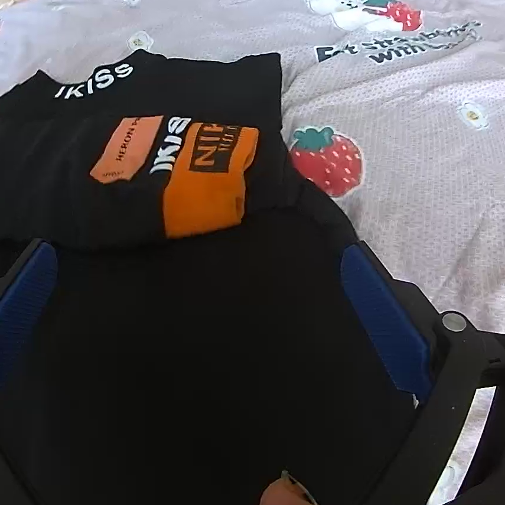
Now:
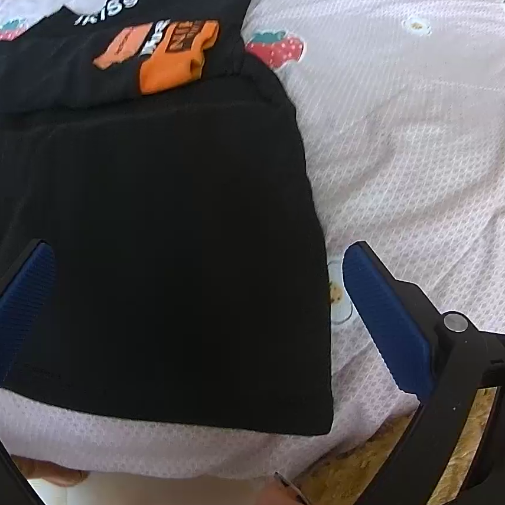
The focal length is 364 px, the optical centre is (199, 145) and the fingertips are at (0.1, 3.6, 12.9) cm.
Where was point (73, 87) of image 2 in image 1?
[68, 213]
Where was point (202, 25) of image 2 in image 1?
[237, 133]
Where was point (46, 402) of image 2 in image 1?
out of view
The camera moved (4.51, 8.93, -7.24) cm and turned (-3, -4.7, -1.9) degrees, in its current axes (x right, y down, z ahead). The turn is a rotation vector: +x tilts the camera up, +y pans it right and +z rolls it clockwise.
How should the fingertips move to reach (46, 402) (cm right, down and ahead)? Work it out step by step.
In image 1: out of view, so can't triangulate
Depth ≈ 15.0 cm
Right of the camera ≈ -8.5 cm
Down from the camera ≈ 14.2 cm
From the fingertips = (right, down, depth) - fingertips = (-8.5, 14.2, 15.0) - (0.1, 3.6, 12.9) = (-8.6, 10.6, 2.1) cm
Between the fingers? no
